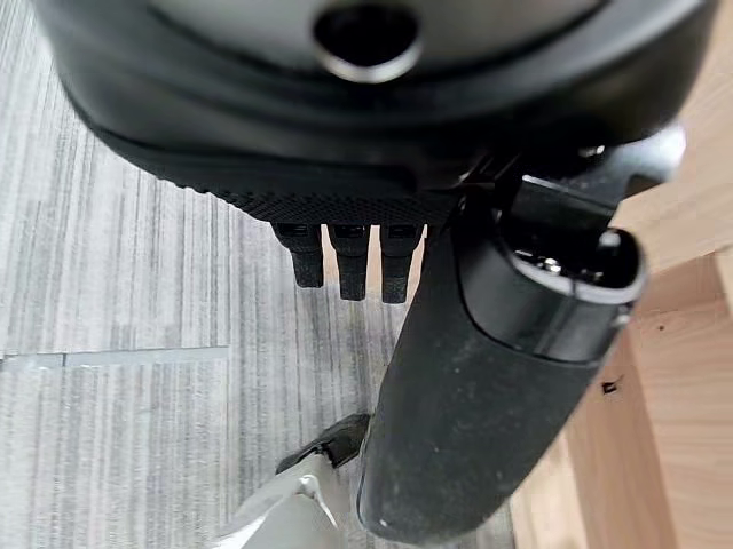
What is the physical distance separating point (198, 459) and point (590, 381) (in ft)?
2.108

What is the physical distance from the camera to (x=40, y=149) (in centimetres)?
61.0

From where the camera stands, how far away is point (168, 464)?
540mm

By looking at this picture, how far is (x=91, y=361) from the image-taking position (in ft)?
1.796

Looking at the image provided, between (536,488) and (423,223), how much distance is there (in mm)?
724

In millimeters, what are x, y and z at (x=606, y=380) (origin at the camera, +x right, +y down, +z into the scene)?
(457, 189, 722)

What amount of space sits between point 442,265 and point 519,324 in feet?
0.054

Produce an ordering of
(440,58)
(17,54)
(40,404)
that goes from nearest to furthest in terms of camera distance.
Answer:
(440,58)
(40,404)
(17,54)

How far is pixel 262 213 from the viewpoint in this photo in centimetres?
9.1

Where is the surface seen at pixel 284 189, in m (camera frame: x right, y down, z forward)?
(-0.020, -0.020, 0.070)

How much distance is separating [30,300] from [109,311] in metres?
0.110

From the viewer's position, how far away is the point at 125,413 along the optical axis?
0.541 m

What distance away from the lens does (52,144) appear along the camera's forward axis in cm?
61.7

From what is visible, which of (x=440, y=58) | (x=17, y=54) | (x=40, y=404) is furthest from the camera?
(x=17, y=54)

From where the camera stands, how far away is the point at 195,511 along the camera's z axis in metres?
0.535

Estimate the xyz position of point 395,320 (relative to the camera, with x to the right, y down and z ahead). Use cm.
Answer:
(2.5, 6.8, 71.9)

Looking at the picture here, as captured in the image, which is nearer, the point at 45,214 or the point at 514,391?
the point at 514,391

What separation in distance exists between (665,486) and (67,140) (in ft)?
4.244

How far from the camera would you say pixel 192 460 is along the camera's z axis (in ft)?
1.809

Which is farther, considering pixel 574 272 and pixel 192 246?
pixel 192 246

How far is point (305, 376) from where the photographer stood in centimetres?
63.6
